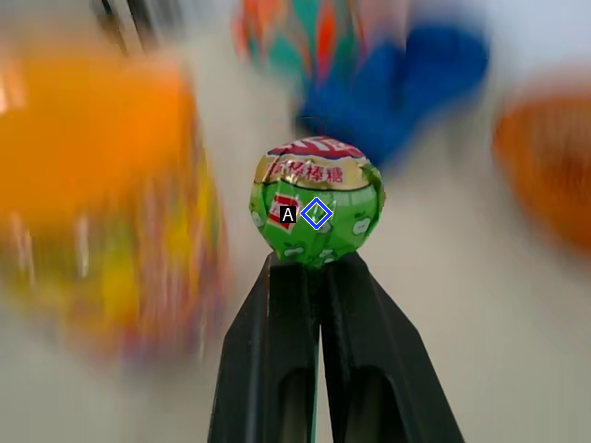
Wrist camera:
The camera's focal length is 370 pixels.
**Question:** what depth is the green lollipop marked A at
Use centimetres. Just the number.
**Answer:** 6.8

